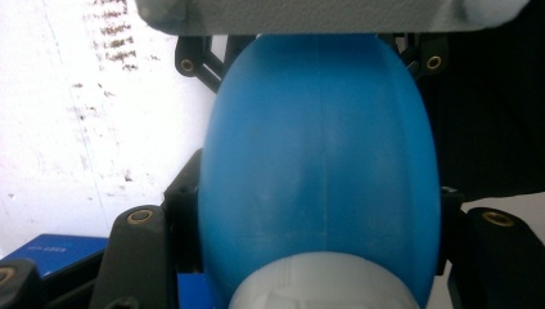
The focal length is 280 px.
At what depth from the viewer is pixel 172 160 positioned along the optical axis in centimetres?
28.6

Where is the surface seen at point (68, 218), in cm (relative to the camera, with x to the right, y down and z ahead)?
(-24.1, 7.5, 32.7)

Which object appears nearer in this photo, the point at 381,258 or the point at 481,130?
the point at 381,258

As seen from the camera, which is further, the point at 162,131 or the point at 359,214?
the point at 162,131

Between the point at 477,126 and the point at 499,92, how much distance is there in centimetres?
4.4

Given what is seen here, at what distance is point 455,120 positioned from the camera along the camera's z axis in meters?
0.344

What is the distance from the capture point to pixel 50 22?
25.2cm

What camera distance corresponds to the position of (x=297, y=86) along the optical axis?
0.215 ft

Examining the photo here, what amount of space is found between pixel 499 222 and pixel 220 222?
0.072m

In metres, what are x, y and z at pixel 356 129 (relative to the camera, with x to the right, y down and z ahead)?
(0.019, -0.006, 0.064)

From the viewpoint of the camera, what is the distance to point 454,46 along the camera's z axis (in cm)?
33.3

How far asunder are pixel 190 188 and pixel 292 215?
3.4 centimetres

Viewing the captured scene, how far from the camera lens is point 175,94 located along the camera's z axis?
0.861 ft

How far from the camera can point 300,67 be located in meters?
0.067

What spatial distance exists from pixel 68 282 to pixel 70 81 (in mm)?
269

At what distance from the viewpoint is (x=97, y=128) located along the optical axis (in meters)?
0.283

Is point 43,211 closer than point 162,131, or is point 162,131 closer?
point 162,131

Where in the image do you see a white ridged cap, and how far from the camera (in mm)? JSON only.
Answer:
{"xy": [321, 283], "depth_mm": 51}
